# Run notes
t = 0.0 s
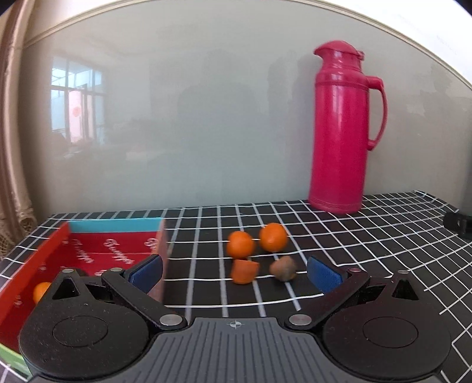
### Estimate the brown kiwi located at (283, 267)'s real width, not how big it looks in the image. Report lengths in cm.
3.0 centimeters.

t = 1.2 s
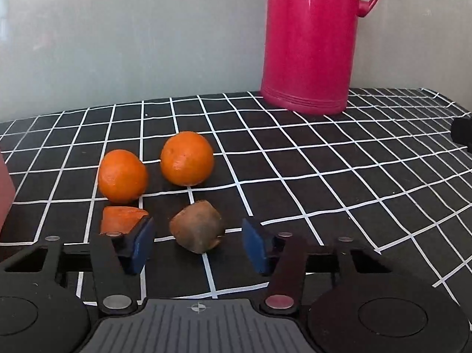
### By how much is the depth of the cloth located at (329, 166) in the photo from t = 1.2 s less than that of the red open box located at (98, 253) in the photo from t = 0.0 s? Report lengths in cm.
5.1 centimeters.

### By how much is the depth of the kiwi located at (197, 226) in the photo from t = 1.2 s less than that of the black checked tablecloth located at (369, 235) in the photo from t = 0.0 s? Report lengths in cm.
19.5 centimeters.

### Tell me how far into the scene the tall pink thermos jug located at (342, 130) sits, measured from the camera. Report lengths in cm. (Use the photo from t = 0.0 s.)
39.5 centimeters.

